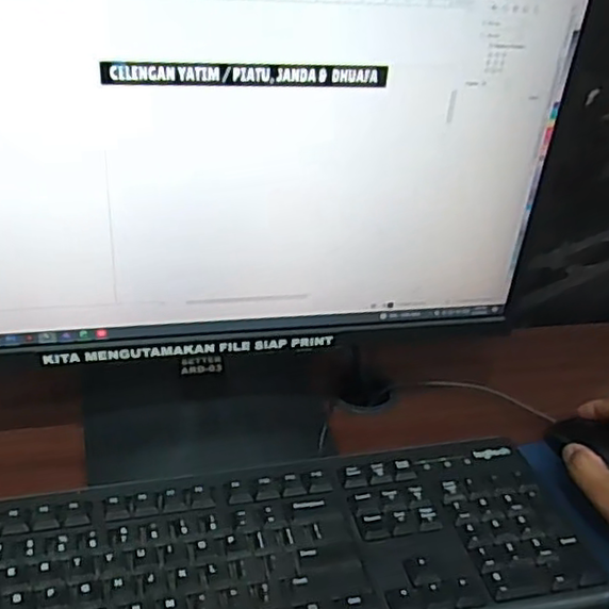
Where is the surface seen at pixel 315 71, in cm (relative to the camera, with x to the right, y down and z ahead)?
(0.6, -14.3, 43.1)

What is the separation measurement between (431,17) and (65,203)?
0.26 m

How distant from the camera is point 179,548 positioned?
1.378 feet

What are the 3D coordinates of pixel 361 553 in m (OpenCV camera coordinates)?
(0.036, 0.158, 0.431)

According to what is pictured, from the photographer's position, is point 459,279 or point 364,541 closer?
point 364,541

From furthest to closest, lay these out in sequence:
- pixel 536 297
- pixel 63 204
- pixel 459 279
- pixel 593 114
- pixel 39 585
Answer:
pixel 536 297 → pixel 593 114 → pixel 459 279 → pixel 63 204 → pixel 39 585

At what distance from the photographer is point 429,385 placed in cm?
61.2

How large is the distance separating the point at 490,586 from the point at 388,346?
0.24 metres

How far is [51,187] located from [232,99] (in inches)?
4.96

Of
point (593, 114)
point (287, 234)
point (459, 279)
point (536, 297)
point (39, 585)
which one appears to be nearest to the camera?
point (39, 585)

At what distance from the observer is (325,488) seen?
474mm

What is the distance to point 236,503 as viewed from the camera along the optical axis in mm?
456

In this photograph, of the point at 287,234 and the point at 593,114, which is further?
the point at 593,114

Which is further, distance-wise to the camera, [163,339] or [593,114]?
[593,114]

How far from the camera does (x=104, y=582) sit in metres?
0.40

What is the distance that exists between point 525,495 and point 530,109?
26.5 centimetres

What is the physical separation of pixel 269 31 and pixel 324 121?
6.7 centimetres

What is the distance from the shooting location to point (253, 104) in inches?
17.10

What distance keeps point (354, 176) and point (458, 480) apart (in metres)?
0.23

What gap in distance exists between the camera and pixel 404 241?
0.51 meters

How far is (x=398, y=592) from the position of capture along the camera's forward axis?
1.344 feet

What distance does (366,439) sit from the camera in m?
0.55

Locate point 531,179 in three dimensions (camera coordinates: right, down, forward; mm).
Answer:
(161, -89, 502)
